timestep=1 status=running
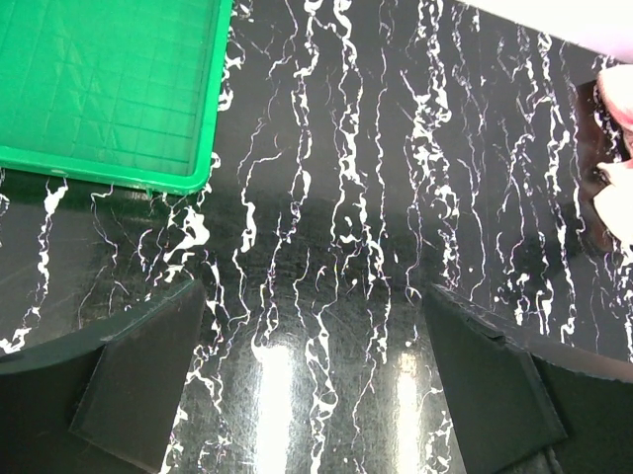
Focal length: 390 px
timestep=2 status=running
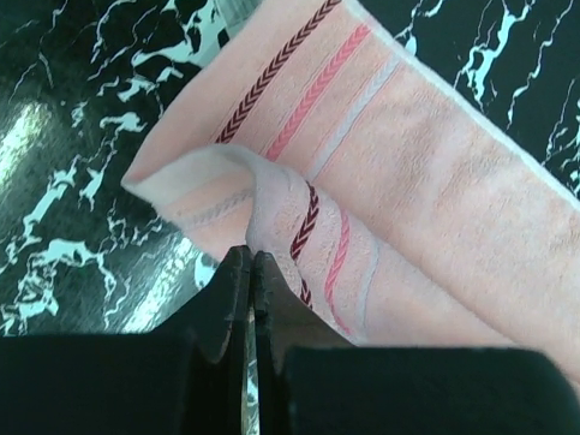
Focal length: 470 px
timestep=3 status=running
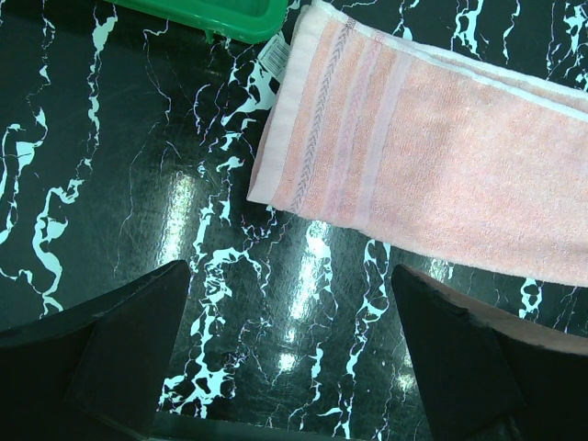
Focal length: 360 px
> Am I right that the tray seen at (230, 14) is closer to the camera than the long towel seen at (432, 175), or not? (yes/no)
yes
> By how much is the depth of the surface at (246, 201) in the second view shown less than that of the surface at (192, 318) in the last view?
3.1 inches
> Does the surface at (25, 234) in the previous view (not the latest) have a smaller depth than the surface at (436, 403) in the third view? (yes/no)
no
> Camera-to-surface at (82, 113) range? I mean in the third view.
10.9 inches
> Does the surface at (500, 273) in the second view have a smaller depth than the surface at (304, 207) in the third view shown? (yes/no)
no
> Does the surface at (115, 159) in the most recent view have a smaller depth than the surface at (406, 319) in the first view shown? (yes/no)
yes
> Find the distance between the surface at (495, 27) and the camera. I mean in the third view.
12.1 inches
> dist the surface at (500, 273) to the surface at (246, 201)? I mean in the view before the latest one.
8.6 inches
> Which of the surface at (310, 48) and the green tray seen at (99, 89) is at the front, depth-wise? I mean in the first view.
the green tray seen at (99, 89)
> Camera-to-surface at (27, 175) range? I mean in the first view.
13.5 inches
